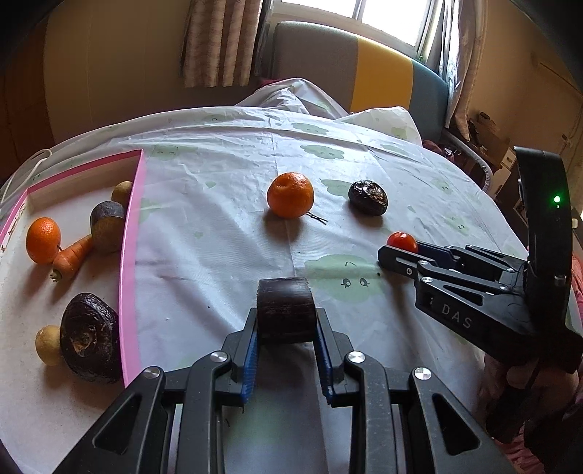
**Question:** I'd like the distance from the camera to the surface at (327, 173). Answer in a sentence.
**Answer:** The distance from the camera to the surface at (327, 173) is 26.0 cm.

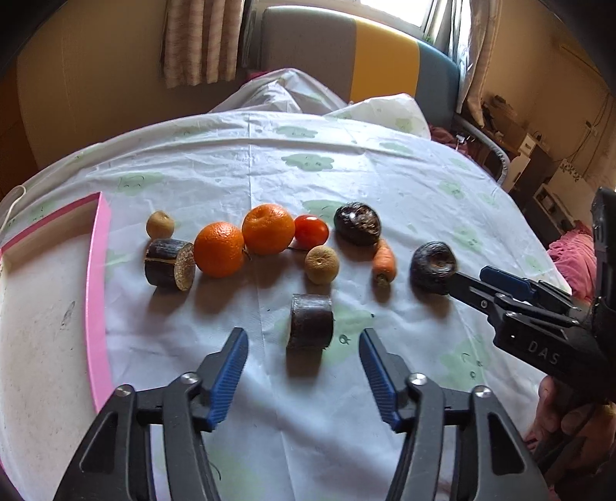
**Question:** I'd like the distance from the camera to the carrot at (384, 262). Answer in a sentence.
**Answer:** The distance from the camera to the carrot at (384, 262) is 17.5 cm.

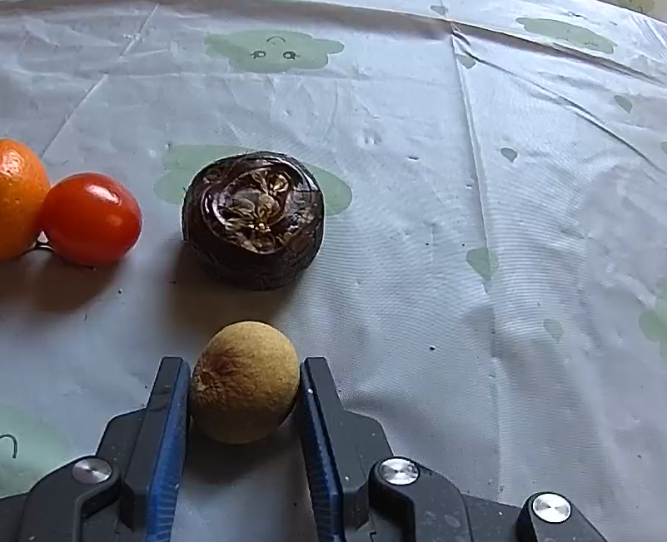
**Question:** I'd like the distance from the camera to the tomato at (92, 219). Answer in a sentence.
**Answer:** The distance from the camera to the tomato at (92, 219) is 13.2 cm.

